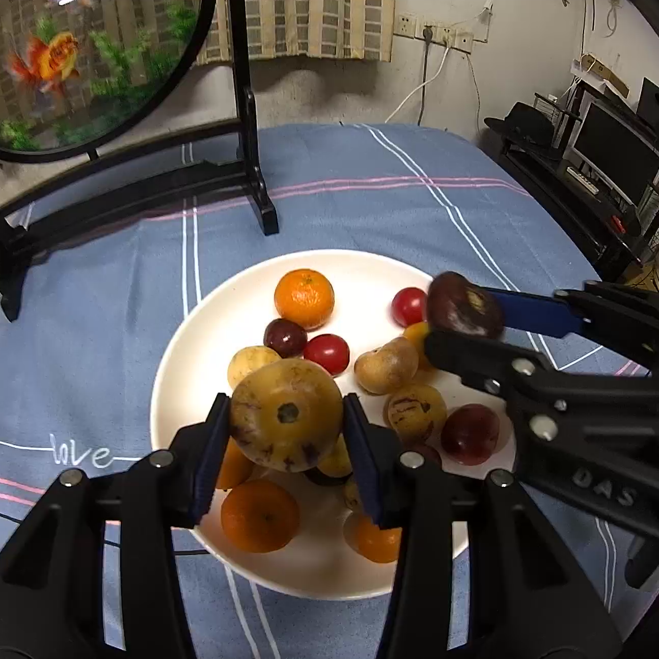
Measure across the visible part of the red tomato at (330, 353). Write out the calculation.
Actual size ~ 3.1 cm
Endpoints: (310, 340), (348, 364)
Size in pixels = sqrt((348 - 310)**2 + (364 - 340)**2) = 45 px
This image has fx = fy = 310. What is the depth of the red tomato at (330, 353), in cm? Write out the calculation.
Distance from the camera = focal length * actual size / size in pixels = 310 * 3.1 / 45 = 21.4 cm
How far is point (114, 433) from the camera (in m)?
0.203
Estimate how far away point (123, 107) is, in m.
0.224
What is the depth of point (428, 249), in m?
0.294
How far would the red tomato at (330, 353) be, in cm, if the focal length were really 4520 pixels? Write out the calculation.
Distance from the camera = focal length * actual size / size in pixels = 4520 * 3.1 / 45 = 311.4 cm
